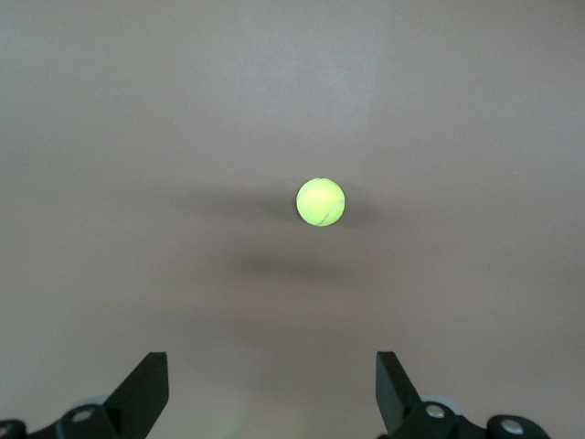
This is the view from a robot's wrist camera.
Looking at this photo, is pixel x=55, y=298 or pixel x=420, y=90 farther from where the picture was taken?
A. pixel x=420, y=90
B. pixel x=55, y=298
B
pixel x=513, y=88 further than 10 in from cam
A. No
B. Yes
B
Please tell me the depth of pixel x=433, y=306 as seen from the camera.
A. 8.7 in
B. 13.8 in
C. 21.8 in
C
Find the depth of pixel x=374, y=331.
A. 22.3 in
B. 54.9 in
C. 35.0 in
A
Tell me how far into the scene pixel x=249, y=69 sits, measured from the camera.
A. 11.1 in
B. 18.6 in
B
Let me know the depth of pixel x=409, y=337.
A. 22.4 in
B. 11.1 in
A
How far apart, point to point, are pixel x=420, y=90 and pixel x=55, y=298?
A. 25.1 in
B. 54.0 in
A
